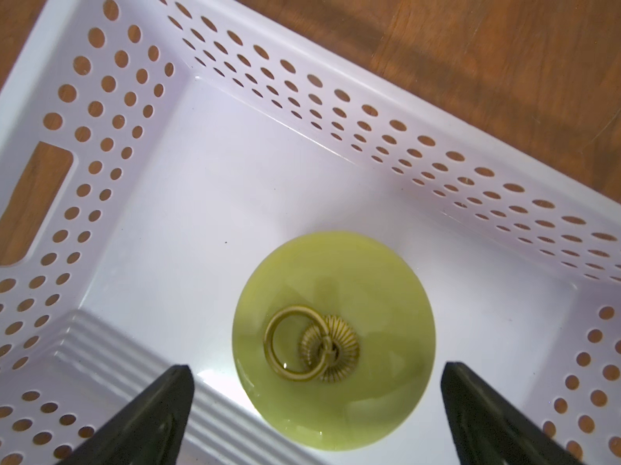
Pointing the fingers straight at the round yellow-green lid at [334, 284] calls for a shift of 0.5 centimetres right and 2.7 centimetres up.
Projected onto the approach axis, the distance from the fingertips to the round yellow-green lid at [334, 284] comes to 1.7 centimetres.
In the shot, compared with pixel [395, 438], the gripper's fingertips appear higher.
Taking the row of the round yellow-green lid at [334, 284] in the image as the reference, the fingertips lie below it.
